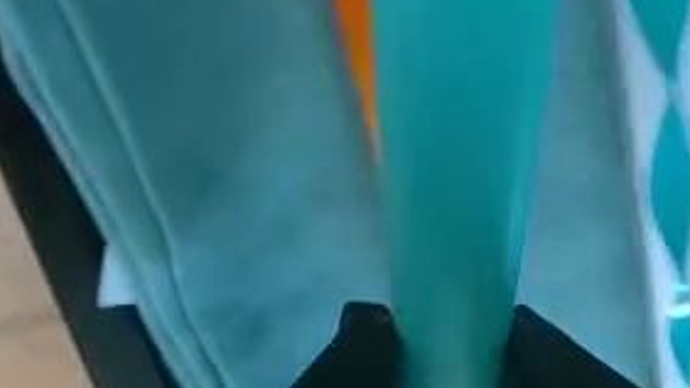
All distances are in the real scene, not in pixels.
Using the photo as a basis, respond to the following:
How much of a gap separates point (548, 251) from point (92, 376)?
8.7 cm

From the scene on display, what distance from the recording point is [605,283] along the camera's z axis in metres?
0.151

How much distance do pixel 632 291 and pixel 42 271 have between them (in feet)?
0.359

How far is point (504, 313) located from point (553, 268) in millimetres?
65

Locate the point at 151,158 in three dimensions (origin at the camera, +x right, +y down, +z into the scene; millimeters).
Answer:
(-30, -6, 129)

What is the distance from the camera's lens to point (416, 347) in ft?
0.294

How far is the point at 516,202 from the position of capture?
0.252 ft

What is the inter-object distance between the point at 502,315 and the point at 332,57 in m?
0.057

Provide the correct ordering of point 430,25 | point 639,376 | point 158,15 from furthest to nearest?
1. point 639,376
2. point 158,15
3. point 430,25

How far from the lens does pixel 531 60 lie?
67 mm

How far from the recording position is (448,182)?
0.242 ft

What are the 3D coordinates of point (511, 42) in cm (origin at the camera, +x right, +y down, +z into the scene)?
(1.4, -1.2, 6.5)

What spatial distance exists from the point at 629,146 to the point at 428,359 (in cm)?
7.0

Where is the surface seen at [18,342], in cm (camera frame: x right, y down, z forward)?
(-6.0, 2.7, 14.9)

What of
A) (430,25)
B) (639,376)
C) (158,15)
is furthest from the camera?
(639,376)

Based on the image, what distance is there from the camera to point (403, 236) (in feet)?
0.264

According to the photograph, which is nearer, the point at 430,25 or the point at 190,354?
the point at 430,25

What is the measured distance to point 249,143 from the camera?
0.432 feet

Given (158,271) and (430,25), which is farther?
(158,271)

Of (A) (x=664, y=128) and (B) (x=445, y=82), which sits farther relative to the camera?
(A) (x=664, y=128)

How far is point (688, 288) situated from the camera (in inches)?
6.05

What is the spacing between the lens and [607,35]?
13.0 cm

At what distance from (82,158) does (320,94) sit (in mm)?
38
